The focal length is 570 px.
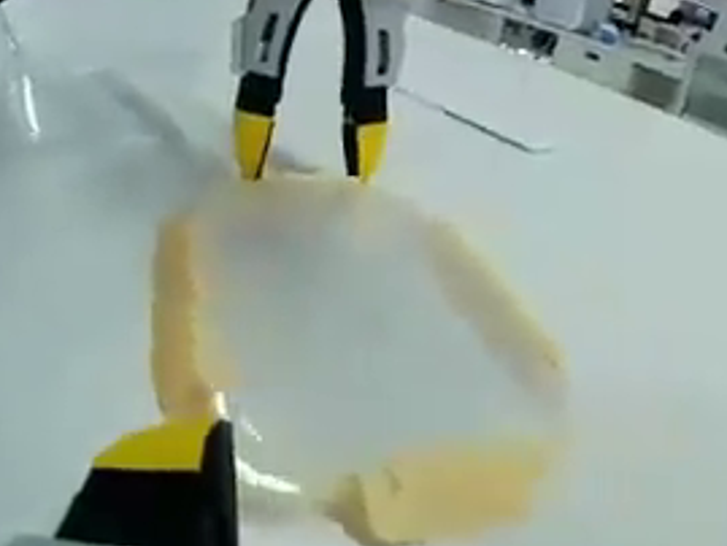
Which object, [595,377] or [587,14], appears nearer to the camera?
[595,377]

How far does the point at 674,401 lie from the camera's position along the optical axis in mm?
234

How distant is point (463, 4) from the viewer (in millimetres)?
2704

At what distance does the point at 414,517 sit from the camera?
0.552 ft

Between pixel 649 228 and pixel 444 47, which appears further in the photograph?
pixel 444 47

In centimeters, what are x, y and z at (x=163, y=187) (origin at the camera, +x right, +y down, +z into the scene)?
(-12.0, -4.6, 32.3)

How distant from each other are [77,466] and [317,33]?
841 mm

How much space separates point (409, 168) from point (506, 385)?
237mm

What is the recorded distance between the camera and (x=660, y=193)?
0.51 meters

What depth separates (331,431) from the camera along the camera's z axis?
0.643 ft

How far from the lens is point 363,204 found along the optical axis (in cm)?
35.3

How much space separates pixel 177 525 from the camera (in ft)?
0.27

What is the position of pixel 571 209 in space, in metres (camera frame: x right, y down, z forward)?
(0.163, -0.049, 0.427)

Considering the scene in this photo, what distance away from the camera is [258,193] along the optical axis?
0.34 m

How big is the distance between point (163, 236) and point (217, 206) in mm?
44

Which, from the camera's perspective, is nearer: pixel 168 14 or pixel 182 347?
pixel 182 347

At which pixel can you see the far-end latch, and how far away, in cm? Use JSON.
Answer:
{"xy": [447, 493], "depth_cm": 17.8}

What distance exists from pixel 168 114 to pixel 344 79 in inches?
6.93
